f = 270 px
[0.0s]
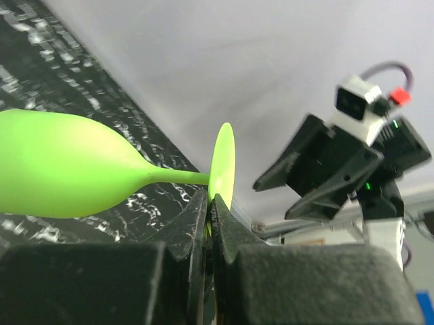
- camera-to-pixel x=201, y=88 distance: 0.67 m
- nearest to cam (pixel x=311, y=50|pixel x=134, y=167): pixel x=134, y=167
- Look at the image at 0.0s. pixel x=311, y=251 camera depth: 0.03 m
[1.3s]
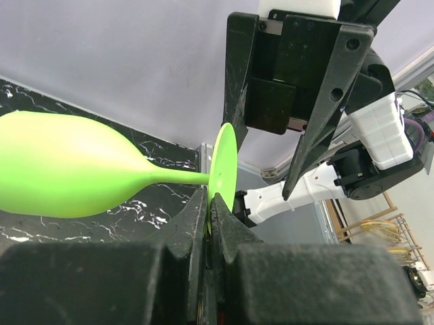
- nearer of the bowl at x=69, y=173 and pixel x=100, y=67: the bowl at x=69, y=173
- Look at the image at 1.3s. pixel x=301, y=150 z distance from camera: 0.18 m
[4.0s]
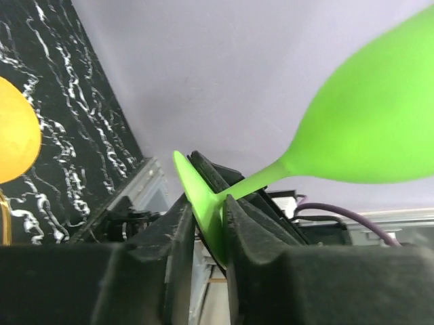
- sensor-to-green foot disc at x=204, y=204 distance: 0.13 m
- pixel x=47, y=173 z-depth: 0.49 m
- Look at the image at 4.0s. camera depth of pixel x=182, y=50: 0.64 m
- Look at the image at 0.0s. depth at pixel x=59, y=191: 0.16 m
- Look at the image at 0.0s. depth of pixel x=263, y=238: 0.97 m
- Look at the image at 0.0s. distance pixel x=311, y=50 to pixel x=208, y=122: 0.31 m
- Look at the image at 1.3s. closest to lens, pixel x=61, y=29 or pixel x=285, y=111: pixel x=285, y=111
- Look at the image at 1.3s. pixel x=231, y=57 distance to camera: 0.20 m
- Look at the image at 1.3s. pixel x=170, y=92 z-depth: 0.67 m
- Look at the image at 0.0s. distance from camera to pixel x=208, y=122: 0.73 m
